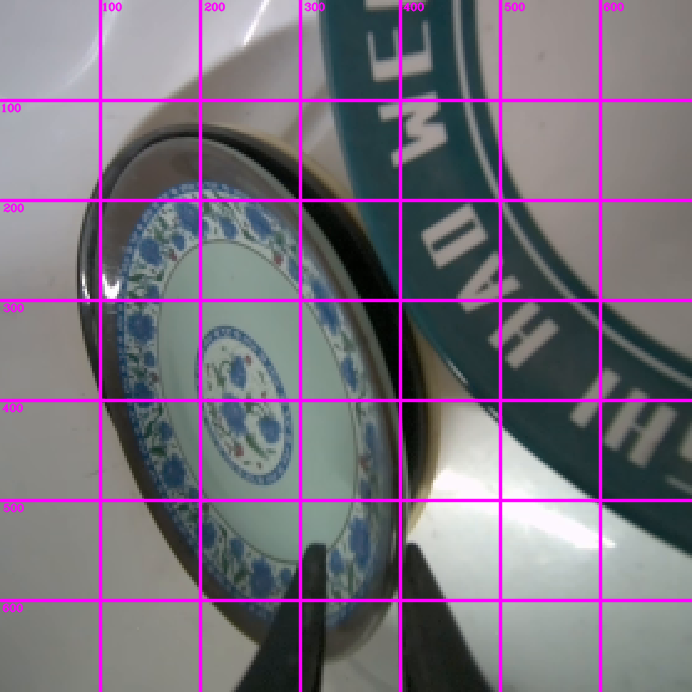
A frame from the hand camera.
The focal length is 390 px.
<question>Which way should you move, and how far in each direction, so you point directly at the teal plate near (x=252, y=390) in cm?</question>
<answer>3.6 to the left, 1.2 up</answer>
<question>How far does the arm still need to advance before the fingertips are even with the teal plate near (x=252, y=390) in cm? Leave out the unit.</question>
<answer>5.3</answer>
